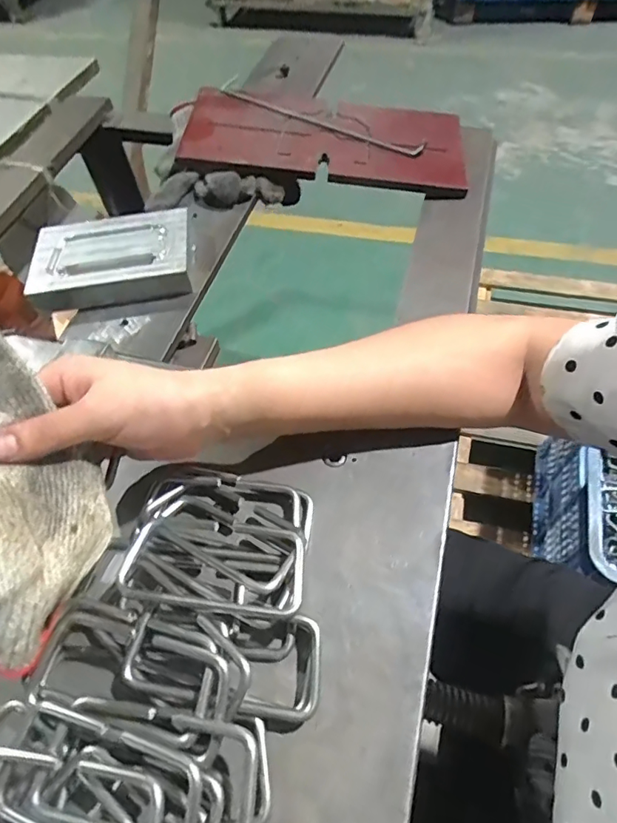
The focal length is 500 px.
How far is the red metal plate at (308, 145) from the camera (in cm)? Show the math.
Opposite edges: (185, 127), (463, 158)
Actual size: about 31.2 cm
Size in the image = sqrt((463 - 185)^2 + (158 - 127)^2) = 280 px
Depth = focal length * actual size / size in the image = 500 * 31.2 / 280 = 55.7 cm
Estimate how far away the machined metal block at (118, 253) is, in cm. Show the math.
Opposite edges: (27, 273), (188, 251)
Actual size: about 15.1 cm
Size in the image = sqrt((188 - 27)^2 + (273 - 251)^2) = 162 px
Depth = focal length * actual size / size in the image = 500 * 15.1 / 162 = 46.6 cm
